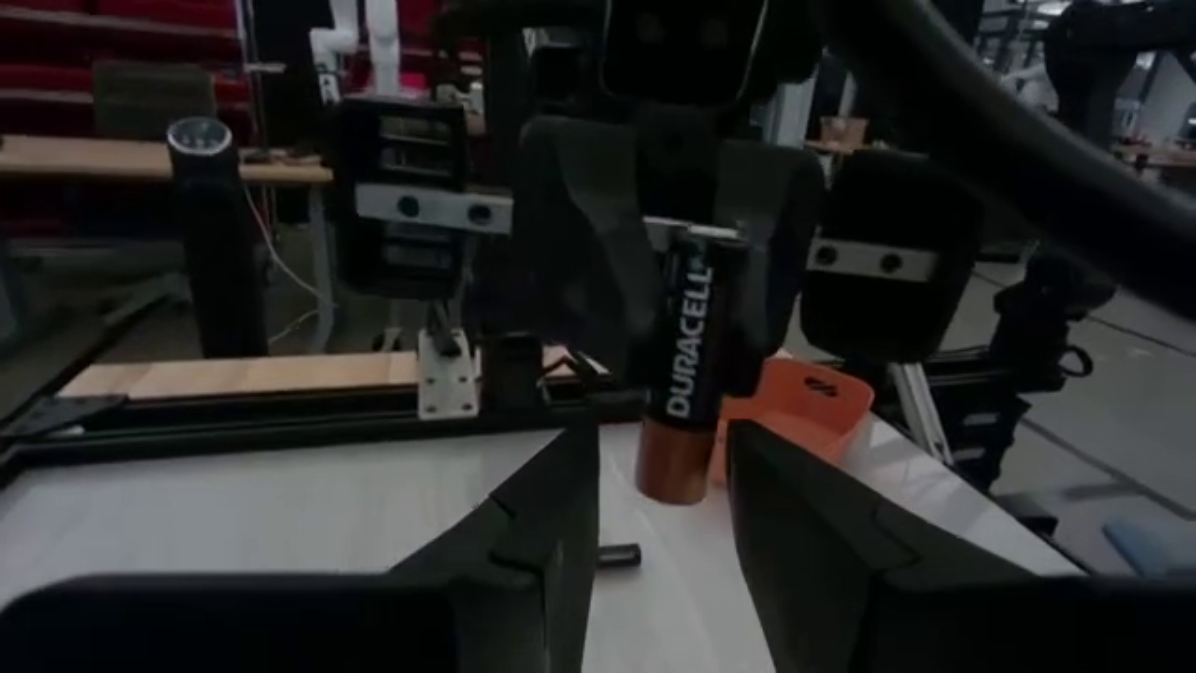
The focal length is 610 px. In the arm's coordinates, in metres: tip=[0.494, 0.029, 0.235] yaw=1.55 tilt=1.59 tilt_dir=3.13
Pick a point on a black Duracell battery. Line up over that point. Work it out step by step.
Black Duracell battery: pixel (683, 365)
Where the gripper would land: (658, 447)
Error right in the image ≈ 0.003 m
Error up in the image ≈ -0.004 m
Image right, in the arm's axes = (cos(yaw), sin(yaw)) = (cos(1.55), sin(1.55)) = (0.021, 1.000)
Image up, in the arm's axes = (-sin(yaw), cos(yaw)) = (-1.000, 0.021)
Move = error right × image right + error up × image up = 0.003 × (0.021, 1.000) + (-0.004) × (-1.000, 0.021) = (0.004, 0.003) m
Target = tip + move = (0.494, 0.029) + (0.004, 0.003) = (0.498, 0.032) m
Length of the move = √(0.004² + 0.003²) = 0.005 m
Lined up before moving (within 0.02 m)? 0.005 < 0.02, so yes
